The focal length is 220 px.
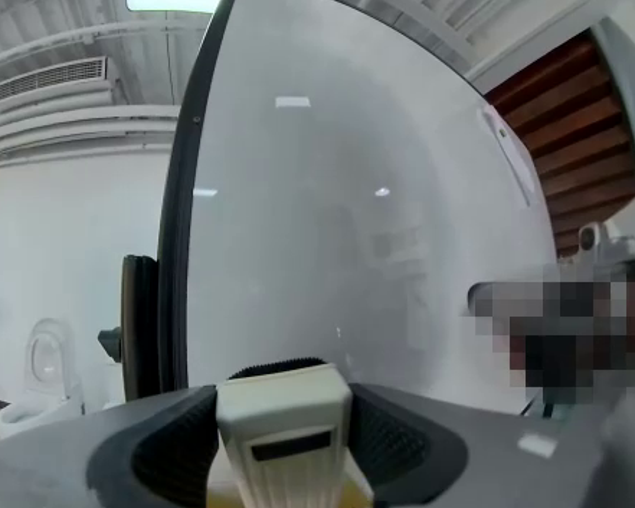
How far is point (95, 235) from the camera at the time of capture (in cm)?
121.3

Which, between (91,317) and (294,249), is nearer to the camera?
(294,249)

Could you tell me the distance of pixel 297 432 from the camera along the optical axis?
7.8 centimetres

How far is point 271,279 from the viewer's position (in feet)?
0.48

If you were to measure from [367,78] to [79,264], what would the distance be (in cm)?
214.1

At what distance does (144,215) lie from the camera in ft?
4.69

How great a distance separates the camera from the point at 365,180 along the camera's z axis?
0.21 m

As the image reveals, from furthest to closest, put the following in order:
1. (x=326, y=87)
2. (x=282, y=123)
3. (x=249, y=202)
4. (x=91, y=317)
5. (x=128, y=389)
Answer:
(x=91, y=317), (x=326, y=87), (x=282, y=123), (x=249, y=202), (x=128, y=389)

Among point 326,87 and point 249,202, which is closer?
point 249,202

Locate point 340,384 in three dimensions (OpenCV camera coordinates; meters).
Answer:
(0.012, 0.060, 0.091)

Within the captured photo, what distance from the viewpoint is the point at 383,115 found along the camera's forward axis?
255 mm

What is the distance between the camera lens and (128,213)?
1.37 meters

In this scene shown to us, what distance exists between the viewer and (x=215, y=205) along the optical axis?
0.452 feet

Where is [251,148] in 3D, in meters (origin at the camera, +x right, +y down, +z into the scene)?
(-0.050, -0.085, 0.161)

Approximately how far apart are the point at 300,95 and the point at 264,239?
0.16 meters

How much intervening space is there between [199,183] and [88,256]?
200.3 centimetres

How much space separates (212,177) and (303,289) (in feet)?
0.34
